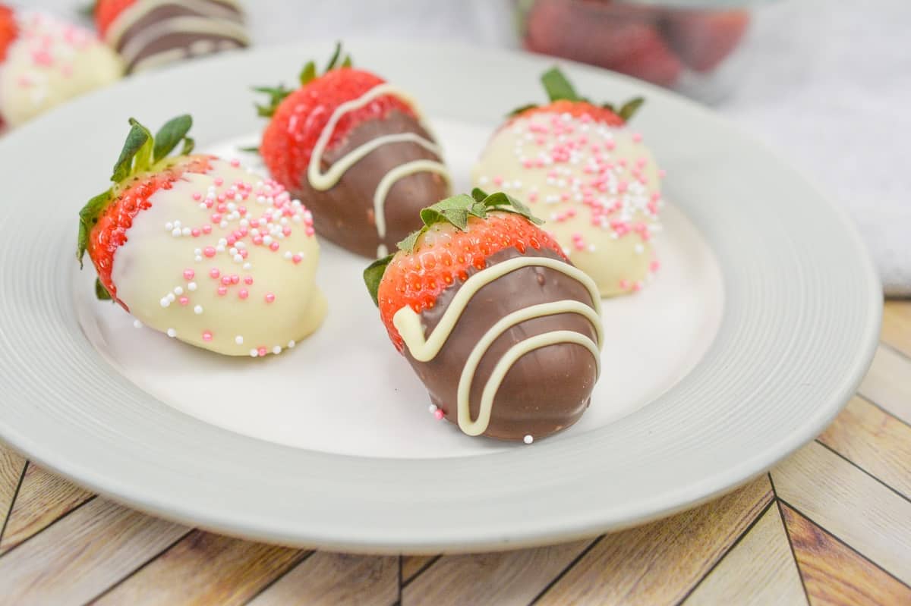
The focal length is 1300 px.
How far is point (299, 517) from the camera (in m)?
0.208
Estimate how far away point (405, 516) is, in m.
0.211
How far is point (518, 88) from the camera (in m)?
0.345
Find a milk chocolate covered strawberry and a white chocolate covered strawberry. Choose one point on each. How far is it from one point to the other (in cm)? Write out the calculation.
Milk chocolate covered strawberry: pixel (492, 318), depth ≈ 22.7 cm
White chocolate covered strawberry: pixel (203, 249), depth ≈ 24.7 cm
Difference in the image plane ≈ 5.6 cm
Depth difference = 24.7 - 22.7 = 2.0 cm
Total distance = √(difference in the image plane² + depth difference²) = √(5.6² + 2.0²) = 5.9 cm
